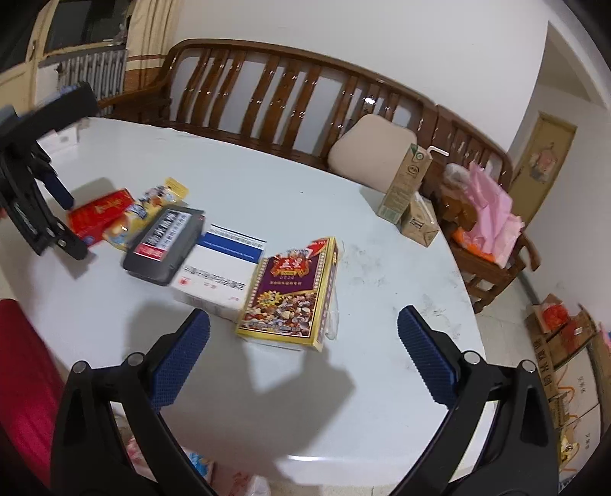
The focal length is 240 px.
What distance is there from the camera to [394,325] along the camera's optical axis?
213mm

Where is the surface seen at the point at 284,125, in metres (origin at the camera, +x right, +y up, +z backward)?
(-0.115, 0.656, -1.164)

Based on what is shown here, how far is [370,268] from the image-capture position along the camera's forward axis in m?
0.271

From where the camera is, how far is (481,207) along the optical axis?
81.4cm

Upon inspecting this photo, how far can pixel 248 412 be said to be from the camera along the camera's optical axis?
0.407ft

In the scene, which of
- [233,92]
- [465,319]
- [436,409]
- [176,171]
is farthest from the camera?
[233,92]

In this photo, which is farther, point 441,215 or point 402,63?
point 402,63

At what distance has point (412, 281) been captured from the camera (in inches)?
10.76

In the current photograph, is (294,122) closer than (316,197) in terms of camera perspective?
No

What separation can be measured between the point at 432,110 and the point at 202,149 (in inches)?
46.87

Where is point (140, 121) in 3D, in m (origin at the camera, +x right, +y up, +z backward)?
(-1.015, 0.758, -1.025)

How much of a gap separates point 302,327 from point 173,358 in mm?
87

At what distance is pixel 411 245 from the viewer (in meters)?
0.339

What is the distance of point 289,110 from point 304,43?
0.438m

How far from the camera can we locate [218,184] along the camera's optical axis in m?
0.315

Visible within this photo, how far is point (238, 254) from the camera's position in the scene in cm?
20.1

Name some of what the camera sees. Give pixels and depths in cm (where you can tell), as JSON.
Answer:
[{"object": "red pack", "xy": [99, 213]}, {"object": "wooden bench", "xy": [290, 99], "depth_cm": 110.7}, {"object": "purple-and-yellow box", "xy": [292, 290], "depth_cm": 16.2}, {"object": "beige cushion", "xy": [370, 148], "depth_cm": 99.6}]

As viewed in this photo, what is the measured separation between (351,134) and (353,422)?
1.129 meters
